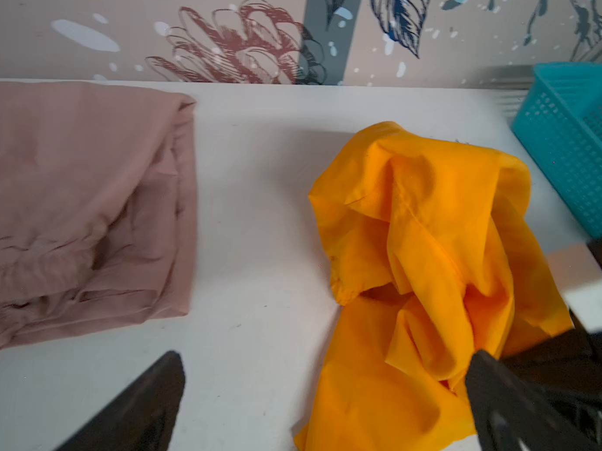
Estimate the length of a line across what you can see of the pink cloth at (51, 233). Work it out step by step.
True span ≈ 25.8 cm
Endpoints: (51, 83), (51, 338)
Apparent span = 338 - 83 = 255 px
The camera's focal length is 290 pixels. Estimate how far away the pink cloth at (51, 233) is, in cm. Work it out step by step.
Depth = focal length · true span / apparent span = 290 · 25.8 / 255 = 29.3 cm
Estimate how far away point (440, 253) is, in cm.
20.7
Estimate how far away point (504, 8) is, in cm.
50.6
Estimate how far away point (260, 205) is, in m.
0.364
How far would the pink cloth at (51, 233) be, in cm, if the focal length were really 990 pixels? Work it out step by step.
Depth = focal length · true span / apparent span = 990 · 25.8 / 255 = 100.2 cm
